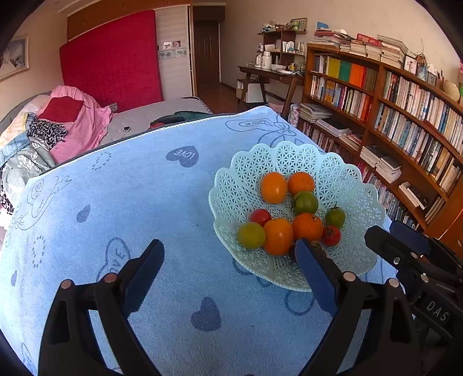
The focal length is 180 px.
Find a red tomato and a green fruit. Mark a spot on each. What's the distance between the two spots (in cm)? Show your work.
Red tomato: at (332, 234), depth ≈ 17.7 cm
Green fruit: at (251, 234), depth ≈ 16.5 cm
Offset across the image ≈ 9.8 cm
Depth offset = 17.7 − 16.5 = 1.2 cm
Distance = √(offset across the image² + depth offset²) = √(9.8² + 1.2²) = 9.9 cm
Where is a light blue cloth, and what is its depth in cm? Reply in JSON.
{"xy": [206, 316], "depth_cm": 14.6}
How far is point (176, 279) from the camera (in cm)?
17.3
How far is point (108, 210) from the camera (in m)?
0.234
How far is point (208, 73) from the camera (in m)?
4.349
